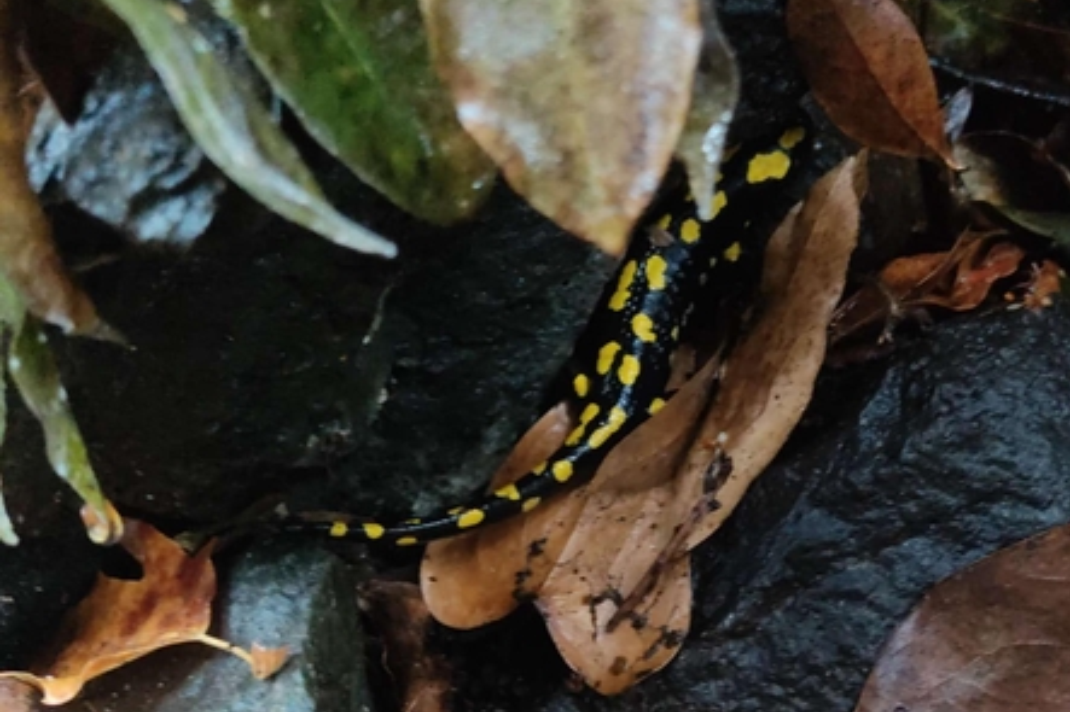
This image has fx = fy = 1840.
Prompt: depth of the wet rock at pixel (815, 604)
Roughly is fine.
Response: approx. 40cm

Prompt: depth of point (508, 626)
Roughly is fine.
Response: approx. 43cm

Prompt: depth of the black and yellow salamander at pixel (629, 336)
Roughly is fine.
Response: approx. 44cm

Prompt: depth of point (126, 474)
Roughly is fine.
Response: approx. 38cm

